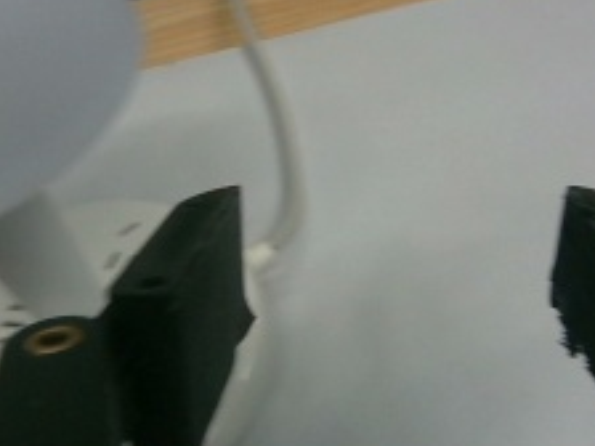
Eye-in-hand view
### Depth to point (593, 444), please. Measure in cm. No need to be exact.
20 cm

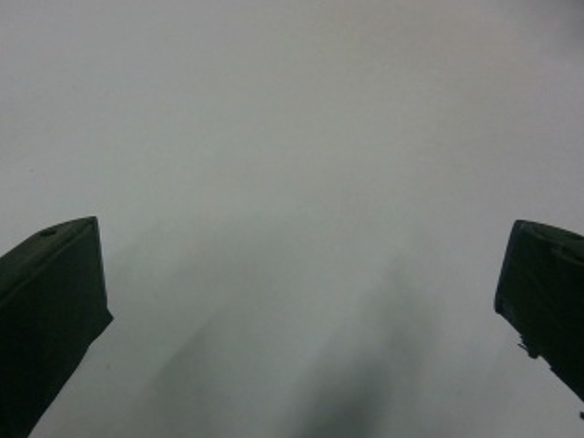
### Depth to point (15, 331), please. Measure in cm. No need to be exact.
6 cm

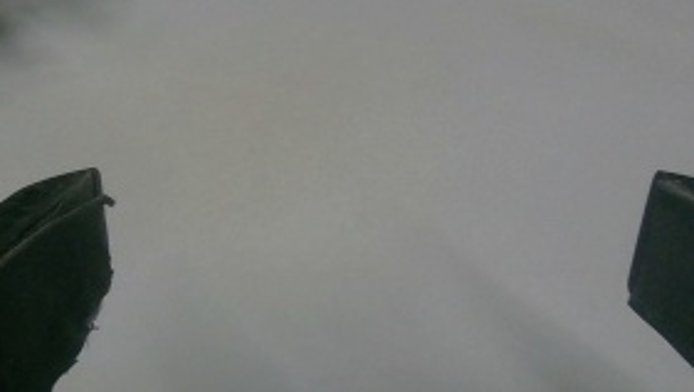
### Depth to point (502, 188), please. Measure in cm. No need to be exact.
22 cm

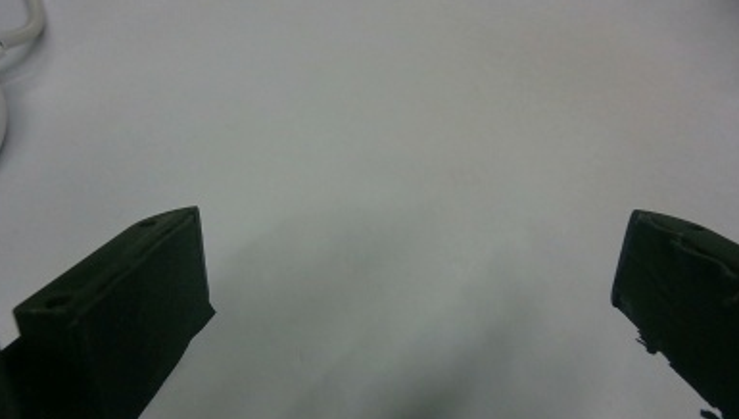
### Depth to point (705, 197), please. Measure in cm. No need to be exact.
19 cm

